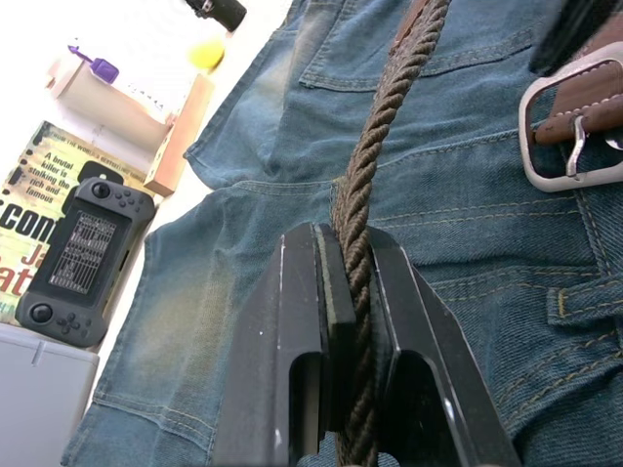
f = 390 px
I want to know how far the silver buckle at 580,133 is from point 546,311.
2.7in
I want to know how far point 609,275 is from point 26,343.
19.8in
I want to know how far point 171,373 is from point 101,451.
4.1in
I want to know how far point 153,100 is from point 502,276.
21.0in
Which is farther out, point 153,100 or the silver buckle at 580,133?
point 153,100
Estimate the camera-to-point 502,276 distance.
5.9in
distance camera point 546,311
5.3in
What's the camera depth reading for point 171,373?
12.3in
